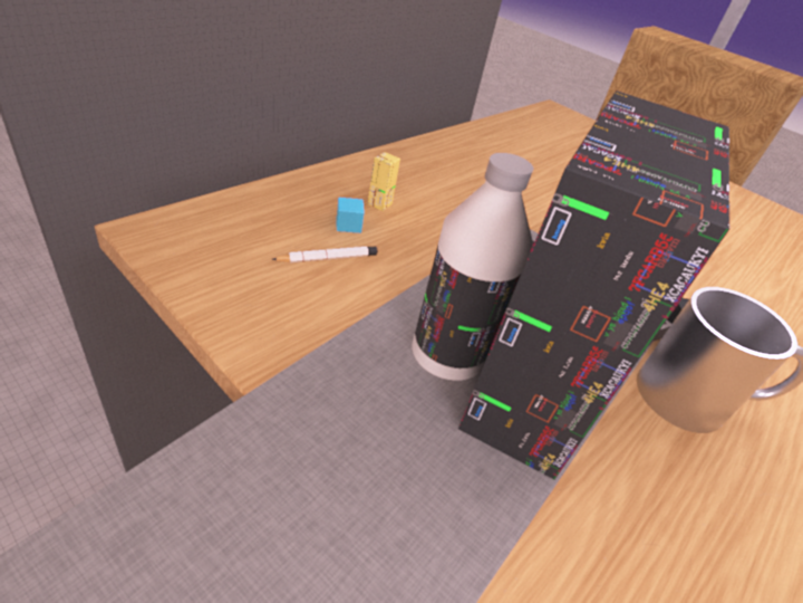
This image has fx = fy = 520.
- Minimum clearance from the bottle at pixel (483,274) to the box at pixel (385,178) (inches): 8 inches
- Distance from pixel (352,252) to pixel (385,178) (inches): 4 inches
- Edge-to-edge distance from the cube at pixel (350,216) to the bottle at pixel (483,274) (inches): 6 inches
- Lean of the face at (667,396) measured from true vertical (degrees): 0 degrees
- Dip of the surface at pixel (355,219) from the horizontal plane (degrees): 90 degrees
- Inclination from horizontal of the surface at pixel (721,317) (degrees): 90 degrees
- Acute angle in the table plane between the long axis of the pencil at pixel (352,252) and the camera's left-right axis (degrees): 20 degrees
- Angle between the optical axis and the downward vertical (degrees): 49 degrees
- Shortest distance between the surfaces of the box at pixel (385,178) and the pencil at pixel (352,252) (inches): 3 inches
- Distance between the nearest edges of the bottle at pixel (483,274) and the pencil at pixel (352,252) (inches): 4 inches
